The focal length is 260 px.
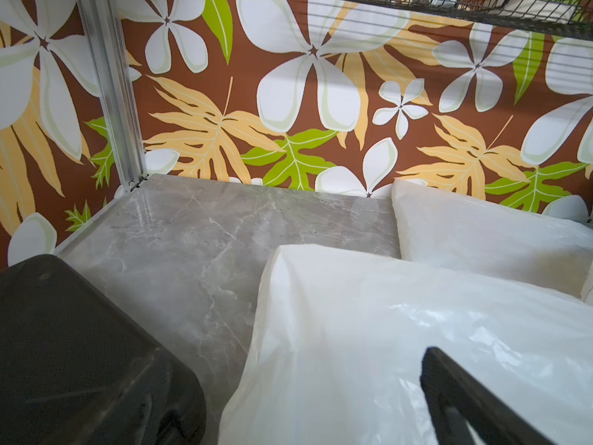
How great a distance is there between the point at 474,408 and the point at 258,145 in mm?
477

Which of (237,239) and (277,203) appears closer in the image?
(237,239)

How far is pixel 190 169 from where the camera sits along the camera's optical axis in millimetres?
517

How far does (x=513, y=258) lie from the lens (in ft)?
1.194

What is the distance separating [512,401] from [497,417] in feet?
0.573

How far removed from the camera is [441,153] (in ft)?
1.651

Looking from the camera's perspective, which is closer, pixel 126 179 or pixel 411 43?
pixel 411 43

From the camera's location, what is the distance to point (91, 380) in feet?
0.468

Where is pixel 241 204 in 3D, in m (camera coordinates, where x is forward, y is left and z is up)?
(0.430, 0.093, 0.028)

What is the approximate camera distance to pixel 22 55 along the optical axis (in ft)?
0.932

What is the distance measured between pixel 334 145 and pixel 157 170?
356mm

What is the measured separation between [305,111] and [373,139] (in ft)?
0.453

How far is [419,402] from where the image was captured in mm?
173

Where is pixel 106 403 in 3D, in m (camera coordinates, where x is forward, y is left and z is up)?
(0.069, 0.050, -0.045)

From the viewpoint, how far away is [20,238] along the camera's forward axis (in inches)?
12.08

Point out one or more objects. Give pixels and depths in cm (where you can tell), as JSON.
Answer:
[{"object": "black case", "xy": [46, 349], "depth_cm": 15.2}, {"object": "large crumpled bag", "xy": [405, 330]}]

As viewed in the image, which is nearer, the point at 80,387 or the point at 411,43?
the point at 80,387

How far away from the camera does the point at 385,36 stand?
403 millimetres
